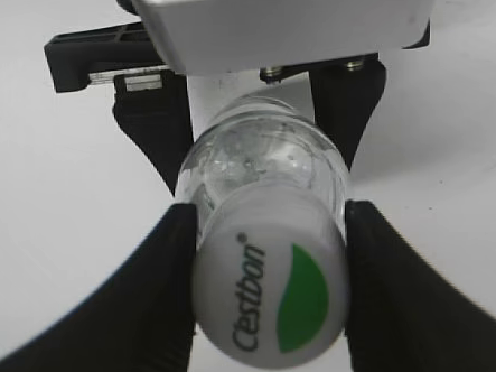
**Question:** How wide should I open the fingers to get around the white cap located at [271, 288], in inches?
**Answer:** 1.1 in

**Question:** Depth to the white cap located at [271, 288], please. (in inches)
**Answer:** 3.9 in

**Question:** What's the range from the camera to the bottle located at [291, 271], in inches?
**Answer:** 3.9 in

